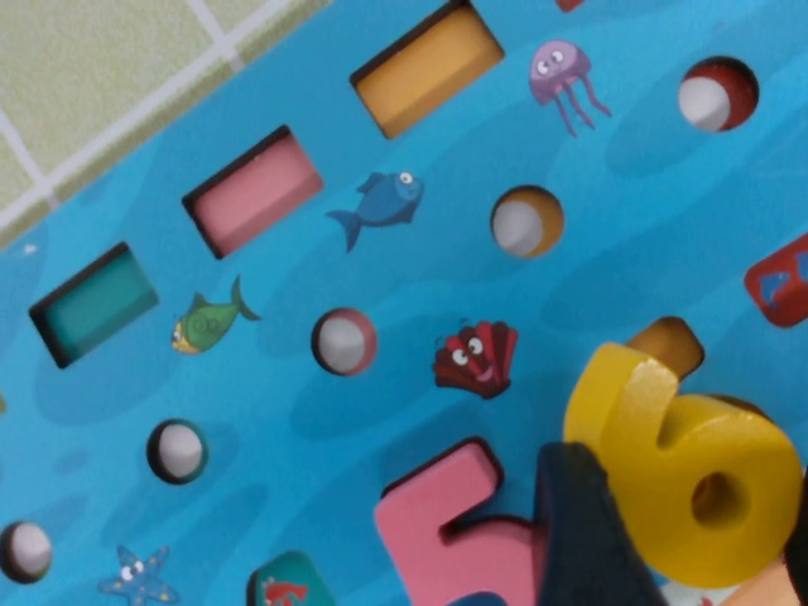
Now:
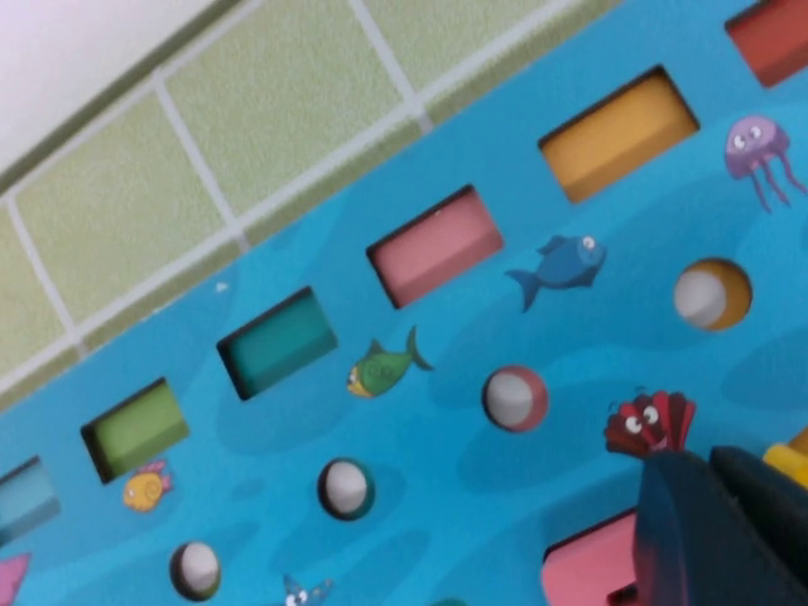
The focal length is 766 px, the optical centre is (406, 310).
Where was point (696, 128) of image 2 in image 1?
[501, 56]
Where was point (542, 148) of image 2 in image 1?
[355, 85]
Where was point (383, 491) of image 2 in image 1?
[216, 449]
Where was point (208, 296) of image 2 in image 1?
[17, 259]
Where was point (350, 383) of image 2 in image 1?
[175, 340]
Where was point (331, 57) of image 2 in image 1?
out of view
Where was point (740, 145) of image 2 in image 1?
[544, 71]
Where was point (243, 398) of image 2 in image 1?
[61, 366]
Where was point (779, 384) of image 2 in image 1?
[592, 304]
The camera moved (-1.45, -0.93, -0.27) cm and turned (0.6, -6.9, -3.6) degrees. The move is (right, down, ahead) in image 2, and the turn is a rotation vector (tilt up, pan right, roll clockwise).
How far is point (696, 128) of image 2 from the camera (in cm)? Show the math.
In image 1: (501, 56)
Lens distortion: small
Without the rotation = (501, 56) rotated by (-0.6, 6.9, 3.6) degrees = (612, 68)
Parallax in x = 612 - 696 = -84 px
Pixels from centre = 612 - 406 = 206 px
Depth = (focal length · move right - pixels from centre · move ahead) / parallax = (766 · (-1.45) - 206 · (-0.27)) / (-84) = (-1110.7 - (-55.62)) / (-84) = -1055.08 / (-84) = 12.6 cm
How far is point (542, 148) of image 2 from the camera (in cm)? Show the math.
In image 1: (355, 85)
Lens distortion: small
Without the rotation = (355, 85) rotated by (-0.6, 6.9, 3.6) degrees = (461, 94)
Parallax in x = 461 - 542 = -81 px
Pixels from centre = 461 - 406 = 55 px
Depth = (focal length · move right - pixels from centre · move ahead) / parallax = (766 · (-1.45) - 55 · (-0.27)) / (-81) = (-1110.7 - (-14.85)) / (-81) = -1095.85 / (-81) = 13.5 cm
